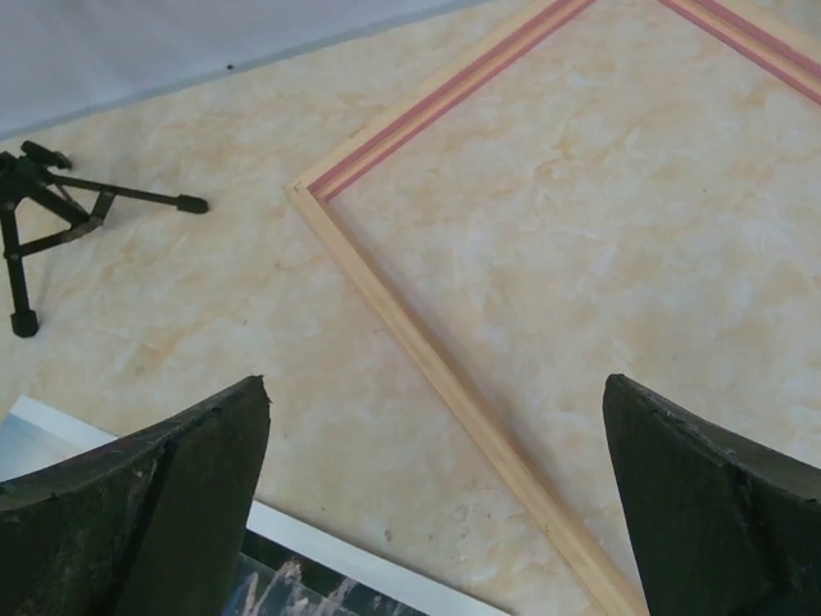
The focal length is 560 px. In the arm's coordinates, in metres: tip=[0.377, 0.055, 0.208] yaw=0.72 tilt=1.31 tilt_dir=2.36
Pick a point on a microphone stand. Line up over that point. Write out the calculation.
Microphone stand: at (19, 184)
Spot straight below the gripper: (512, 479)
Gap right in the image ≈ -0.326 m
Gap up in the image ≈ 0.197 m
Image right, in the arm's axes = (cos(yaw), sin(yaw)) = (cos(0.72), sin(0.72)) = (0.752, 0.659)
Image up, in the arm's axes = (-sin(yaw), cos(yaw)) = (-0.659, 0.752)
Move = gap right × image right + gap up × image up = -0.326 × (0.752, 0.659) + 0.197 × (-0.659, 0.752) = (-0.375, -0.067) m
New position = tip + move = (0.377, 0.055) + (-0.375, -0.067) = (0.002, -0.012) m
Length of the move = √((-0.375)² + (-0.067)²) = 0.381 m
Lined up before the move (within 0.02 m)? 0.381 ≥ 0.02, so no
